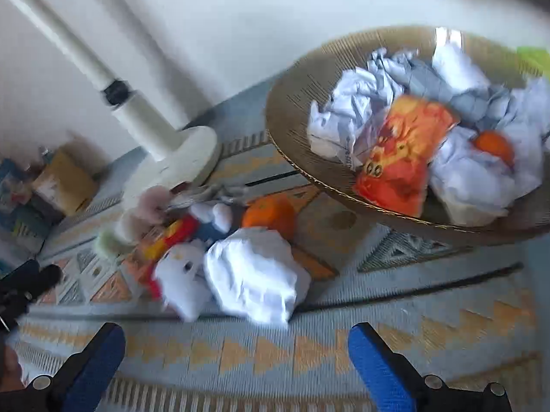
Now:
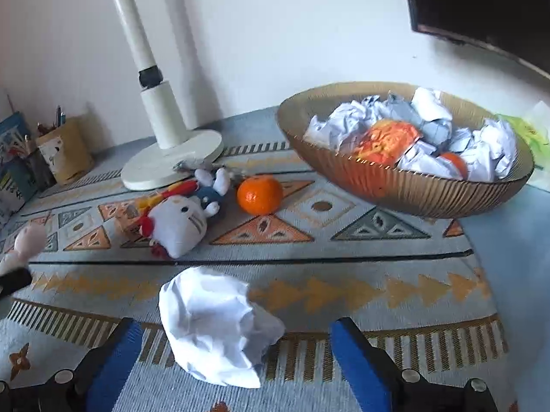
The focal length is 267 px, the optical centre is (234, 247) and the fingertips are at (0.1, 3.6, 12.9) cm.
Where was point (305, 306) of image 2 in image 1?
[333, 366]
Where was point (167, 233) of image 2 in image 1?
[178, 296]
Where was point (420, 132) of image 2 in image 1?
[454, 114]
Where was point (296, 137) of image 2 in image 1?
[294, 153]
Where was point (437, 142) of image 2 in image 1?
[475, 120]
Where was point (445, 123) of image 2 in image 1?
[481, 93]
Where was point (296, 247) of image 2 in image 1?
[319, 287]
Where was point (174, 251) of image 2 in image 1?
[189, 313]
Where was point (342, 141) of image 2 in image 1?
[356, 137]
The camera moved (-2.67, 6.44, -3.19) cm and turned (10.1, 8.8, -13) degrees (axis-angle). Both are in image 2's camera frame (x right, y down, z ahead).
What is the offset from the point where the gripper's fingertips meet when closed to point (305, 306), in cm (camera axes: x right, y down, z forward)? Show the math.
In image 1: (333, 366)
Lens distortion: too large to triangulate
Depth by eye ≈ 15.9 cm
Right of the camera ≈ 4.4 cm
Down from the camera ≈ 3.6 cm
Offset = (right, down, depth) − fingertips = (4.4, 3.6, 15.9) − (0.1, 3.6, 12.9) = (4.3, 0.0, 3.0) cm
Is that point where the fingertips would close? no
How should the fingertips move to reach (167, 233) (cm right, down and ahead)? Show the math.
In image 1: (178, 296)
Lens distortion: small
With the camera's turn undone = (178, 296) rotated by (-10.1, -8.8, 13) degrees = (113, 330)
Disparity in y = 330 − 233 = 97 px
Pixels from centre = 330 − 247 = 83 px
Depth = (focal length × move down − pixels from centre × move ahead) ÷ disparity = (267 × 6.44 − 83 × (-3.19)) ÷ 97 = (1719.48 − (-264.77)) ÷ 97 = 1984.25 ÷ 97 = 20.5 cm
Right of the camera = (x − centre x) × depth ÷ focal length = (167 − 234) × 20.5 ÷ 267 = -5.1 cm
Down from the camera = (y − centre y) × depth ÷ focal length = (233 − 247) × 20.5 ÷ 267 = -1.1 cm
Offset = (right, down, depth) − fingertips = (-5.1, -1.1, 20.5) − (0.1, 3.6, 12.9) = (-5.2, -4.7, 7.6) cm
Is that point where the fingertips would close? no
